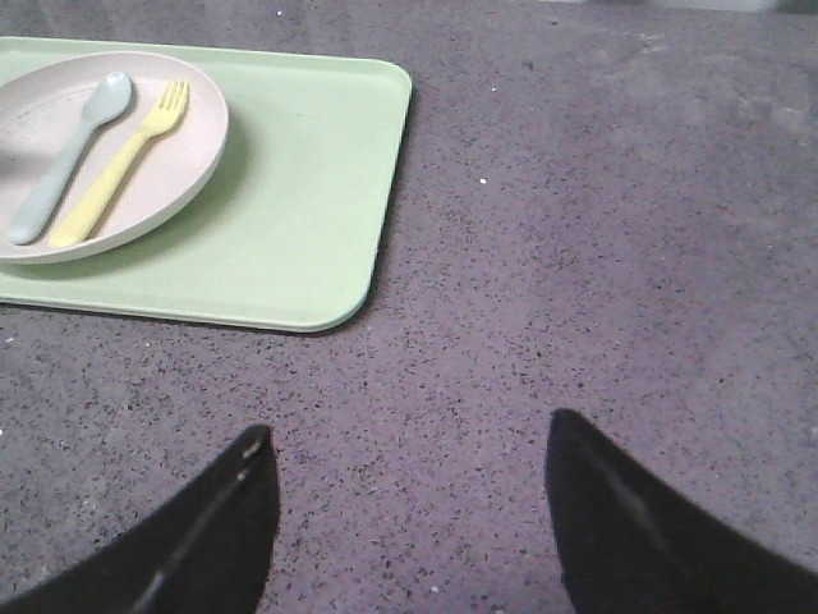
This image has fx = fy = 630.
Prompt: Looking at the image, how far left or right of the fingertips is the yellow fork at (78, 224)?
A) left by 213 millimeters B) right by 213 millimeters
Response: A

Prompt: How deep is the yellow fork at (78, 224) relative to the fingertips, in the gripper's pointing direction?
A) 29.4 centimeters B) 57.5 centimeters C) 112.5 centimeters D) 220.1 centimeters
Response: A

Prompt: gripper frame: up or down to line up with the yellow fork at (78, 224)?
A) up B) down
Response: B

